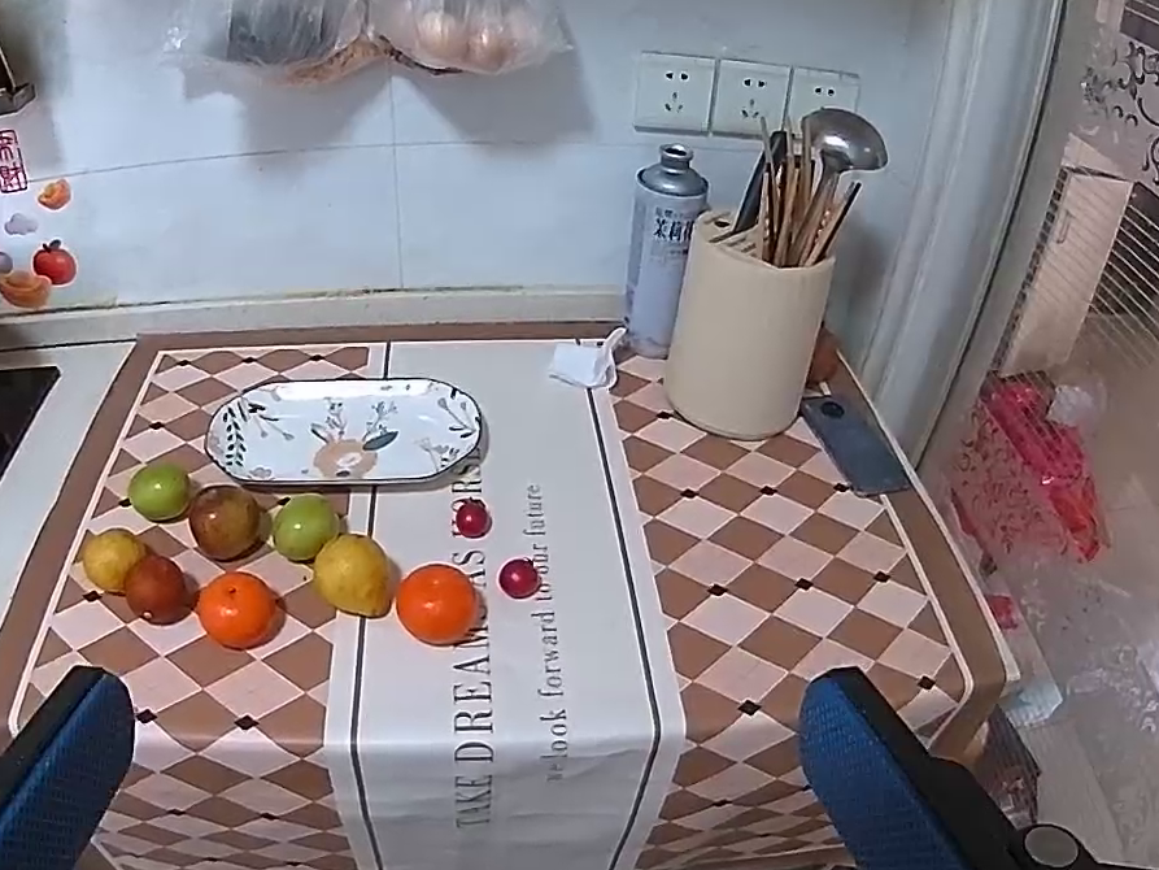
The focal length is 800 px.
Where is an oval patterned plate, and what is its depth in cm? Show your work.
Location: (345, 433)
Opposite edges: (204, 437), (485, 431)
Apparent size = √((485 − 204)² + (437 − 431)²) = 281 px
Actual size ≈ 29.1 cm
Distance = focal length × actual size / apparent size = 800 × 29.1 / 281 = 82.8 cm
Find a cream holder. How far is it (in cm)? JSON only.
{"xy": [748, 342], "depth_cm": 75.5}
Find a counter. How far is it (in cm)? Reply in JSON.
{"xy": [82, 405], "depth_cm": 88.4}
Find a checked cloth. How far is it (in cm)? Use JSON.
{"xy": [745, 575], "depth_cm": 68.6}
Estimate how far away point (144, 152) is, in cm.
84.1
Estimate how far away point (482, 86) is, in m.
0.81
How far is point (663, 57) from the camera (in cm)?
78.7
